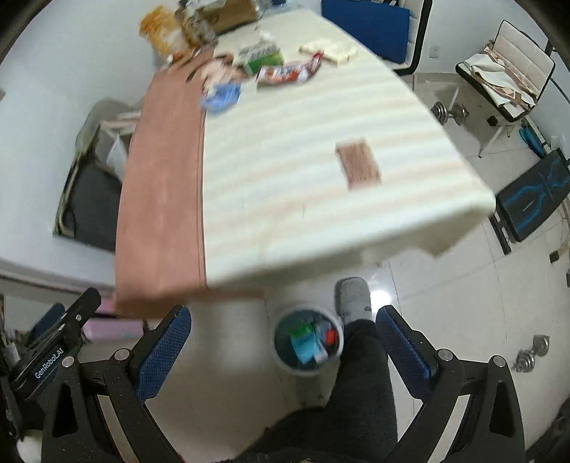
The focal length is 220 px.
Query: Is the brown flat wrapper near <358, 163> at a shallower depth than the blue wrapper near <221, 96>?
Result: Yep.
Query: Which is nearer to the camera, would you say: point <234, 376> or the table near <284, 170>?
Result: The table near <284, 170>.
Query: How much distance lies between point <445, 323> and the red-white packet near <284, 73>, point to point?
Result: 1105 mm.
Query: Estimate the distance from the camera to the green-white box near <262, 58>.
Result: 398 mm.
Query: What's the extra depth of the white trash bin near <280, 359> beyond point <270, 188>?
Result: 334 mm.
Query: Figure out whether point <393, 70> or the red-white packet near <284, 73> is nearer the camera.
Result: The red-white packet near <284, 73>.
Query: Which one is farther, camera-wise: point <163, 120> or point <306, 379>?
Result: Point <306, 379>.
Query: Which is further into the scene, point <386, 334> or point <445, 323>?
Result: Point <445, 323>.
